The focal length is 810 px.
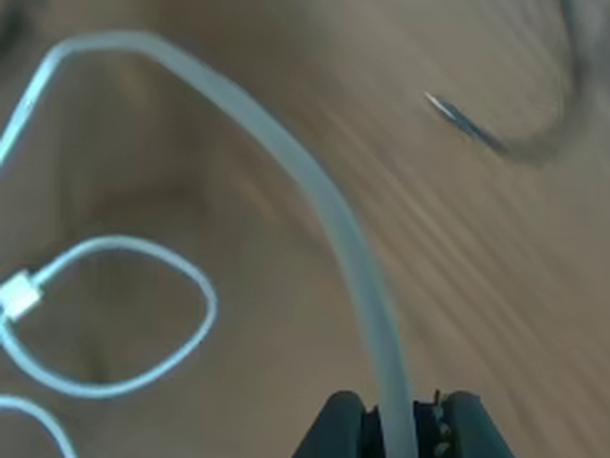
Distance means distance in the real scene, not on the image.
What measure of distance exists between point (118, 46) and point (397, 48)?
0.160m

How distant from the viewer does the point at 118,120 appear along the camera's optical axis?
0.382m

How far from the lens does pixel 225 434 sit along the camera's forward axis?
0.384 m

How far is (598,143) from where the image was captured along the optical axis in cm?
52.5

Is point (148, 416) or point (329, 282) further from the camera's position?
point (329, 282)

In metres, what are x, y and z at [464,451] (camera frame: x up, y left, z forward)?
(-0.021, -0.015, 0.078)

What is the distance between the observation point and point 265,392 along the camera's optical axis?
1.297 feet

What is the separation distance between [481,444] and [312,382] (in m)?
0.333

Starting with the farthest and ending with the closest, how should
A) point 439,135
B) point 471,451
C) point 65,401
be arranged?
point 439,135, point 65,401, point 471,451

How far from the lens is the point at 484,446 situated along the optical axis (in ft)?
0.258

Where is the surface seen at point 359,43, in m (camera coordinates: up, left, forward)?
(0.105, -0.032, 0.448)

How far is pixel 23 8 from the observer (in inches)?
14.55

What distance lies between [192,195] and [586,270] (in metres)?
0.260

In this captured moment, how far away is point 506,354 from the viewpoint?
46.3 centimetres

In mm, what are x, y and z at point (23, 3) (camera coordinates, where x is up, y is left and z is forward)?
(101, 124, 370)

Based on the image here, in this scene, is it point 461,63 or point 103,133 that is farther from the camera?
point 461,63

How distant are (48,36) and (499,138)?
0.857 ft

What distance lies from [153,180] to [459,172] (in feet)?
0.592

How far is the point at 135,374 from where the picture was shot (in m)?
0.370

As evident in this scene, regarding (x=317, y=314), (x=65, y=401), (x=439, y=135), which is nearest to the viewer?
(x=65, y=401)

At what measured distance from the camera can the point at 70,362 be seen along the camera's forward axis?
35.9 cm

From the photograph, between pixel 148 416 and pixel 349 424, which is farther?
pixel 148 416

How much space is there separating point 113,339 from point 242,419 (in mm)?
70
